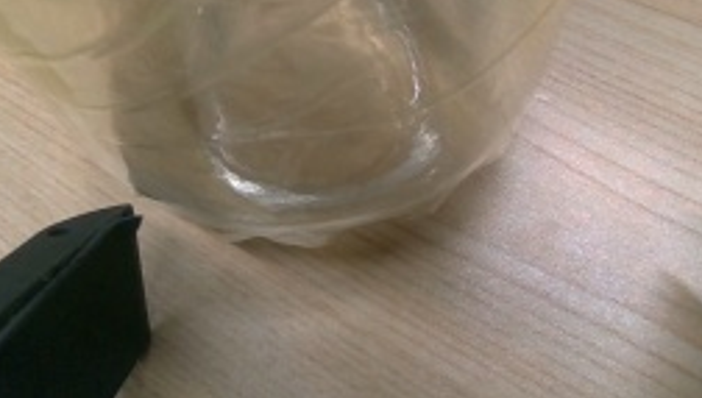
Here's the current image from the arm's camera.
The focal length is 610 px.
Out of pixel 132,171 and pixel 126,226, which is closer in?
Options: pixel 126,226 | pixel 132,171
pixel 126,226
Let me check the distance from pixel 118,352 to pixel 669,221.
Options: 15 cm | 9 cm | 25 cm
9 cm
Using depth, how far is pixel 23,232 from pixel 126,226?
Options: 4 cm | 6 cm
4 cm
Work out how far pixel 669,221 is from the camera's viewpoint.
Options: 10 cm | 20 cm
10 cm
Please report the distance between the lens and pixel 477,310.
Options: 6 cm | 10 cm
10 cm
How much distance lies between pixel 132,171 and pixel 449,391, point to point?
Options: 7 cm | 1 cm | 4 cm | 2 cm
7 cm
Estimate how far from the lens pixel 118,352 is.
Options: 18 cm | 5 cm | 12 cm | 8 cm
8 cm
